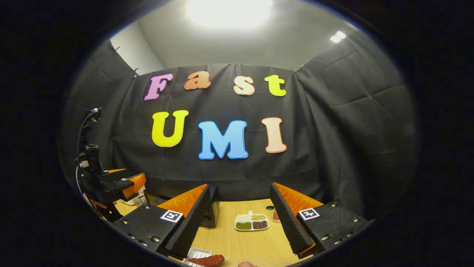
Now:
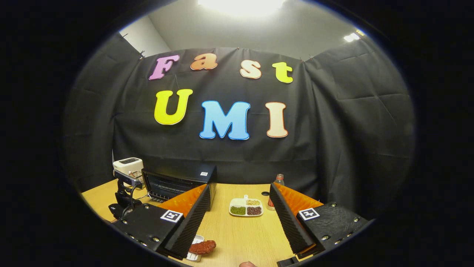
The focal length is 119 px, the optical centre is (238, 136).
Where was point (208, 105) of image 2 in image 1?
[205, 126]
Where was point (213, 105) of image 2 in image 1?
[210, 125]
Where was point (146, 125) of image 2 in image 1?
[144, 147]
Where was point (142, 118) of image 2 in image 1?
[140, 140]
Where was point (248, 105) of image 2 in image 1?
[244, 123]
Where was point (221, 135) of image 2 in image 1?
[220, 155]
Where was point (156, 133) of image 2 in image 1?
[156, 155]
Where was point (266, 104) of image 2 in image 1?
[262, 120]
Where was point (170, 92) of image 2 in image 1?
[166, 114]
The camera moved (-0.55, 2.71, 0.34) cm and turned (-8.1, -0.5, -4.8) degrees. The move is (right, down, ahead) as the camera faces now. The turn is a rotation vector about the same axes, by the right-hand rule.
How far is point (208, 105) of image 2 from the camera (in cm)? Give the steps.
In image 1: (205, 126)
Lens distortion: too large to triangulate
Estimated depth ≈ 79.6 cm
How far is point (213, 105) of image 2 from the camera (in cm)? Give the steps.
In image 1: (210, 125)
Lens distortion: too large to triangulate
Estimated depth ≈ 79.9 cm
